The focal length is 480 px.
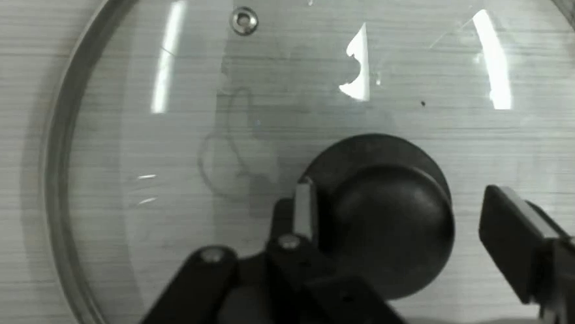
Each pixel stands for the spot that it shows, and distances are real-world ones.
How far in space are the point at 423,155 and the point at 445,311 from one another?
8.6 centimetres

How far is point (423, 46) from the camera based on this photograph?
8.07 inches

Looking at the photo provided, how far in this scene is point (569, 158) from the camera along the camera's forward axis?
0.702 feet

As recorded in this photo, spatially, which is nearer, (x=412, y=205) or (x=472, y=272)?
(x=412, y=205)

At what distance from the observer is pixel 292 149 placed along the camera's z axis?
0.689 ft

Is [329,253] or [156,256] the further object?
[156,256]

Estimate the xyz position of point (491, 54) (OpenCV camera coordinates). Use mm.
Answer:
(90, -47, 206)

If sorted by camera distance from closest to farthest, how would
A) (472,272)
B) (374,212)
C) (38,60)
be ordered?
(374,212), (38,60), (472,272)

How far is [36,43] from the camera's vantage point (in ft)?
0.653

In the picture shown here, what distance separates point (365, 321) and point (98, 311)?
165 millimetres

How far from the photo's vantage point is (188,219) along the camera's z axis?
0.700 ft

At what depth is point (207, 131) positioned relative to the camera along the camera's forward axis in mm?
208

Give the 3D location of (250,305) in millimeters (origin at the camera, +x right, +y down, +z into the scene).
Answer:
(-9, 34, 114)

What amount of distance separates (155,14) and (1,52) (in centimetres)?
6.3

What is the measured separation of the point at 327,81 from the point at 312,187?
0.065 metres

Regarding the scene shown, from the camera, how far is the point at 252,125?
208 mm

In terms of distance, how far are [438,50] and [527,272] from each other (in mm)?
108

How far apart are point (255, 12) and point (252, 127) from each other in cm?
4.8

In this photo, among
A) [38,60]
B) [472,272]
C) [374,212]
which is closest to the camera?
[374,212]

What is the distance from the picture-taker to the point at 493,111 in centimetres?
21.0

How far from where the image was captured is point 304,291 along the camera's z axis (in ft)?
0.330

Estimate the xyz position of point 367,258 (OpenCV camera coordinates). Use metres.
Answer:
(0.027, 0.033, 0.161)

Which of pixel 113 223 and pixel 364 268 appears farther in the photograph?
pixel 113 223
